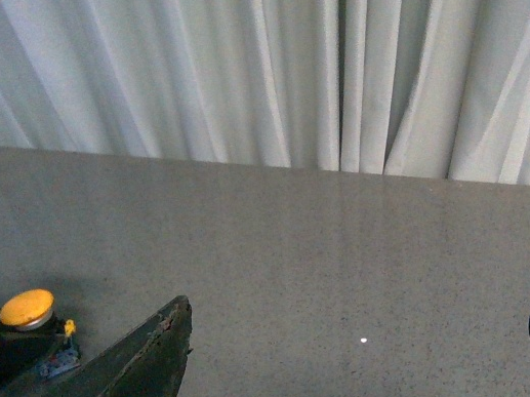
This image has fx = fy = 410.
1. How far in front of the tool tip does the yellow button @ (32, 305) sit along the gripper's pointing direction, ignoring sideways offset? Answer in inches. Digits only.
7.0
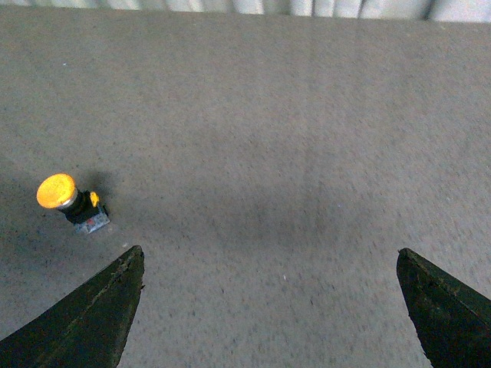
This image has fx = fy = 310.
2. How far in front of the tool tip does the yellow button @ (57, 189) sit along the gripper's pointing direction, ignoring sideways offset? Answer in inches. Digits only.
7.2
